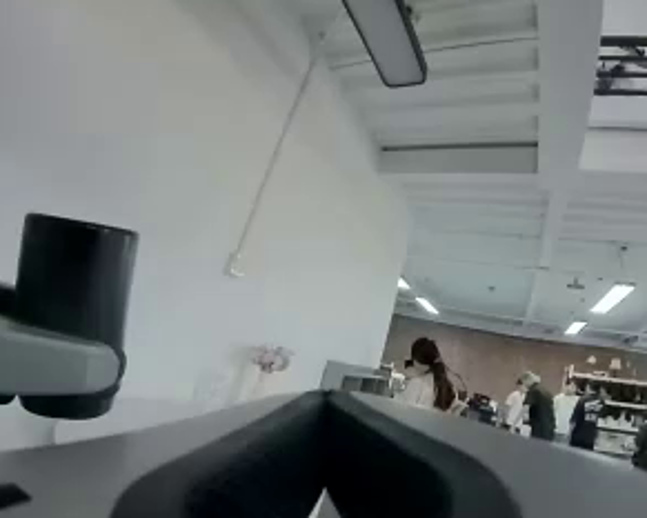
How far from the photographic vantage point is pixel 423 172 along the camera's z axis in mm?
2161

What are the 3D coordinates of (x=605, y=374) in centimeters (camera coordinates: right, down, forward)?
(445.5, 192.5, 429.0)

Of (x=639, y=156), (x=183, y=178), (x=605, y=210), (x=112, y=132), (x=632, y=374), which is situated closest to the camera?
(x=112, y=132)

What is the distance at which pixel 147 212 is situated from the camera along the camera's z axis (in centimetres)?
102.1

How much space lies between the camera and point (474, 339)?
17.703 ft

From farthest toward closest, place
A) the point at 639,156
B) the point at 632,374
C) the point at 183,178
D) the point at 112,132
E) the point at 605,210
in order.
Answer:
the point at 632,374
the point at 605,210
the point at 639,156
the point at 183,178
the point at 112,132

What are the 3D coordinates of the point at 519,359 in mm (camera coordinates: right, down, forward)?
(3205, 1695, 5003)

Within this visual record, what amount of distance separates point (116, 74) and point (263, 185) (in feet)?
2.416

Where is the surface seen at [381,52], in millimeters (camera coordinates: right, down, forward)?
(219, -788, 1137)

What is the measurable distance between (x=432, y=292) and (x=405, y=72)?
16.257 feet

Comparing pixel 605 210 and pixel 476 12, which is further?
pixel 605 210

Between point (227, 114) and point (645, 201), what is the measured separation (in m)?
2.769

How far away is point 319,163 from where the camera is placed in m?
1.761

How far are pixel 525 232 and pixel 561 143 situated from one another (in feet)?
5.249

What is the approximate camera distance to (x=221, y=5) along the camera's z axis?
3.560ft

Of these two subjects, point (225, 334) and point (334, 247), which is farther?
point (334, 247)

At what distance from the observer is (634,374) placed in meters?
4.145

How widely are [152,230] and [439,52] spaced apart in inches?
58.90

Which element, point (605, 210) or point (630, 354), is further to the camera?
point (630, 354)

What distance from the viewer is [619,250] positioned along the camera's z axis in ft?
8.445

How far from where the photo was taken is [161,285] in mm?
1096

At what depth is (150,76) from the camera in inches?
36.83

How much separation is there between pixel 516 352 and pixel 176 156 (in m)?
5.768
